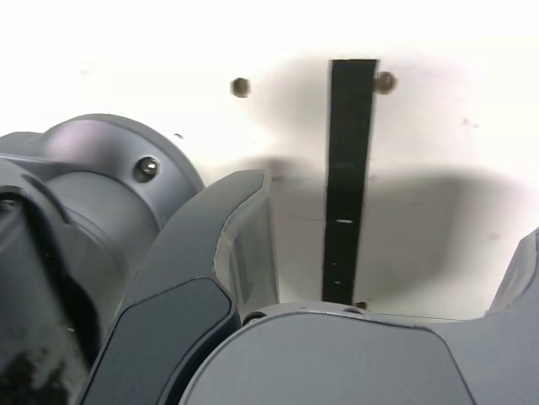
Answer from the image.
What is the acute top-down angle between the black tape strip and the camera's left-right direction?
Approx. 87 degrees
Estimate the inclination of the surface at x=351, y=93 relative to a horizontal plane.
Approx. 0 degrees
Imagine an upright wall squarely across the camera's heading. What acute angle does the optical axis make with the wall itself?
Approx. 30 degrees
